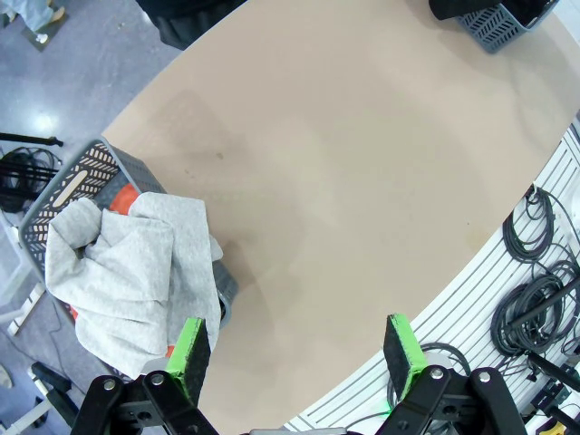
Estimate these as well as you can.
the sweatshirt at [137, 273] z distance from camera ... 12.8 in
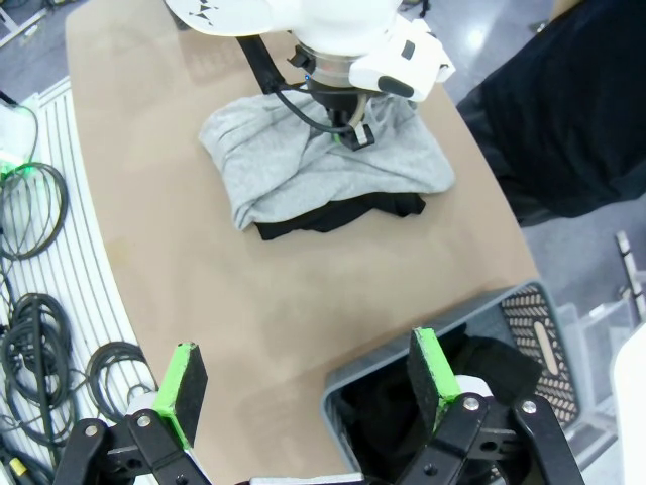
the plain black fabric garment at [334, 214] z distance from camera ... 19.4 in
